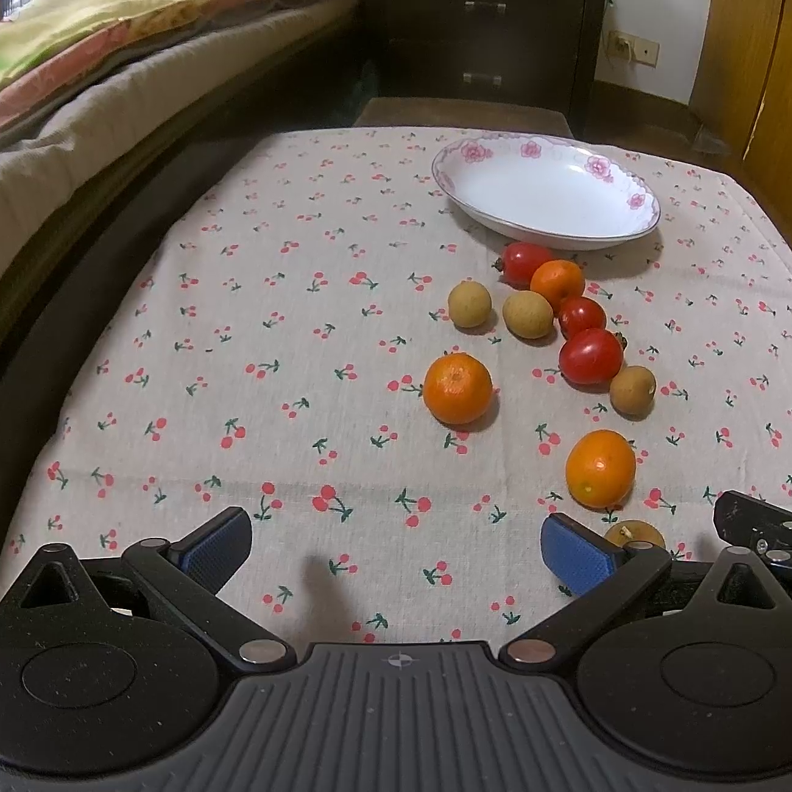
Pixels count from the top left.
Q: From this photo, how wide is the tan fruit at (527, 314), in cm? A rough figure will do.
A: 3 centimeters.
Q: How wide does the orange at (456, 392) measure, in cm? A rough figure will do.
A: 3 centimeters.
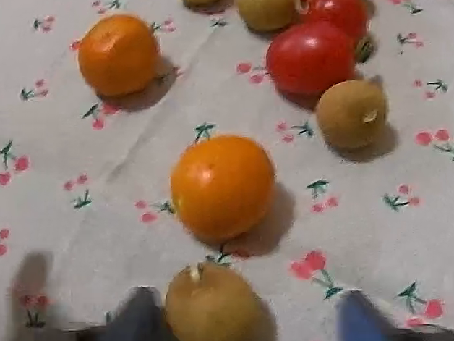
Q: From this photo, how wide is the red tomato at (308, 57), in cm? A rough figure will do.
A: 3 centimeters.
